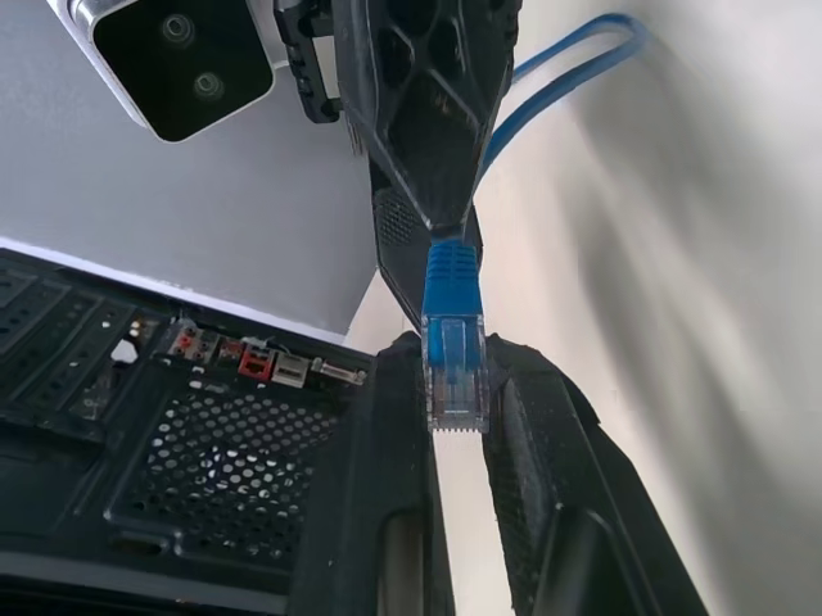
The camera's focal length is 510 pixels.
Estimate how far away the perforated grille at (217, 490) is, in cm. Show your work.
Real size ≈ 9.6 cm
Edges: (197, 556), (247, 394)
Size in pixels = sqrt((247 - 197)^2 + (556 - 394)^2) = 170 px
Distance = focal length * real size / size in pixels = 510 * 9.6 / 170 = 28.8 cm
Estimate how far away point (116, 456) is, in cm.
25.8
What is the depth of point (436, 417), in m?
0.081
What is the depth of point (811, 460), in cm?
10.6
